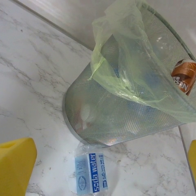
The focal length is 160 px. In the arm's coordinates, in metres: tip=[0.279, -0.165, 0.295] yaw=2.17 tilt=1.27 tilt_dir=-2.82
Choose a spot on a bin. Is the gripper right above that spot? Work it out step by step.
Bin: at (115, 116)
Spot straight below the gripper: (1, 190)
Error right in the picture ≈ 0.115 m
Error up in the picture ≈ 0.119 m
Picture right, in the arm's axes = (cos(yaw), sin(yaw)) = (cos(2.17), sin(2.17)) = (-0.564, 0.826)
Picture up, in the arm's axes = (-sin(yaw), cos(yaw)) = (-0.826, -0.564)
Move = error right * picture right + error up * picture up = 0.115 * (-0.564, 0.826) + 0.119 * (-0.826, -0.564) = (-0.163, 0.028) m
New position = tip + move = (0.279, -0.165) + (-0.163, 0.028) = (0.116, -0.137) m
Distance to move = sqrt((-0.163)^2 + 0.028^2) = 0.165 m
Lined up (within 0.02 m)? 0.165 >= 0.02, so no
